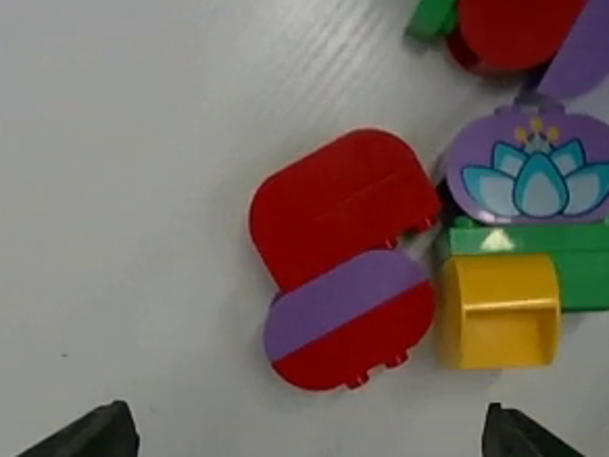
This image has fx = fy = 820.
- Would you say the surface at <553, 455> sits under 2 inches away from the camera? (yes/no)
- No.
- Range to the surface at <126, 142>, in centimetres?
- Roughly 31.2 centimetres from the viewpoint.
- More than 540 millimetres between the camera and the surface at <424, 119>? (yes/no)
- No.
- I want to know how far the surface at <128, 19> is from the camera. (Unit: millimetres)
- 309 millimetres from the camera.
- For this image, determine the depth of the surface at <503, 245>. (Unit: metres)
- Roughly 0.273 metres from the viewpoint.
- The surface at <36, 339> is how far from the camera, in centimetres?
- I'd say 31.7 centimetres.
